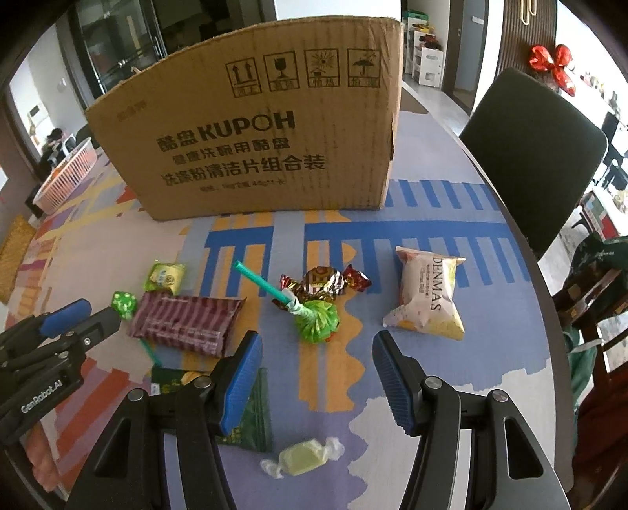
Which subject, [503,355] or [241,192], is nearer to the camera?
[503,355]

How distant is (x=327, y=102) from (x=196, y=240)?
6.12 inches

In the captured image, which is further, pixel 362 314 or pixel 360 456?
pixel 362 314

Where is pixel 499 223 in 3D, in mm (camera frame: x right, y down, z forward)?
(171, -44, 178)

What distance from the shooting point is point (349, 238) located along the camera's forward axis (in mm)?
181

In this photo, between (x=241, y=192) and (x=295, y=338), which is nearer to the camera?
(x=295, y=338)

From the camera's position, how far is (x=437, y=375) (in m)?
0.12

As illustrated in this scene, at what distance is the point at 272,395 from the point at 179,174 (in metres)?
0.17

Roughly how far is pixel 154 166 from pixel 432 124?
1.137 feet

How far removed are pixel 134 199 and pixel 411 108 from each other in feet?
1.44

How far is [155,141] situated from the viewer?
12.6 cm

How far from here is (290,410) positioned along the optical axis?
12.3 centimetres

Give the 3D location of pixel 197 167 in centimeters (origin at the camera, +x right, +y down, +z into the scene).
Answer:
(-9.0, -7.6, 15.3)

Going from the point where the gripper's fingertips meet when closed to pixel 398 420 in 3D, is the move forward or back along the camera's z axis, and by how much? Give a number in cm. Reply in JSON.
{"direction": "back", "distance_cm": 5.6}

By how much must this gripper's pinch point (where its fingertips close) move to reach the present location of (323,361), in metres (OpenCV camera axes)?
(0.002, 0.018, 0.008)

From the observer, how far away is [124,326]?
0.16 metres

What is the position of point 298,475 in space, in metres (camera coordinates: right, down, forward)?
(-0.011, 0.118, 0.102)

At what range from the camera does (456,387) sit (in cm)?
11.9

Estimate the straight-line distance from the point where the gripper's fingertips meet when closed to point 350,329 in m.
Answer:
0.03

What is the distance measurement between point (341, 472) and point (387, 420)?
41 millimetres

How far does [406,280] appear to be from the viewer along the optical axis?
13.8cm

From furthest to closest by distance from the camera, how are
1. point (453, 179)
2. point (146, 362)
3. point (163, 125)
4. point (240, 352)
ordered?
point (453, 179)
point (146, 362)
point (163, 125)
point (240, 352)

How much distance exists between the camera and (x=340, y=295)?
0.16m

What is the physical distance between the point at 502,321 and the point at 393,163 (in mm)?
182

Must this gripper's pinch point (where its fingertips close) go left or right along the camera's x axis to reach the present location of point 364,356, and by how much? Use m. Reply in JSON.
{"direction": "right", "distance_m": 0.027}

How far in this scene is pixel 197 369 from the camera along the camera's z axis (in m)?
0.14

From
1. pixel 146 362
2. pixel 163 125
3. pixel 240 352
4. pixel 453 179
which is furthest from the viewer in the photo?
pixel 453 179
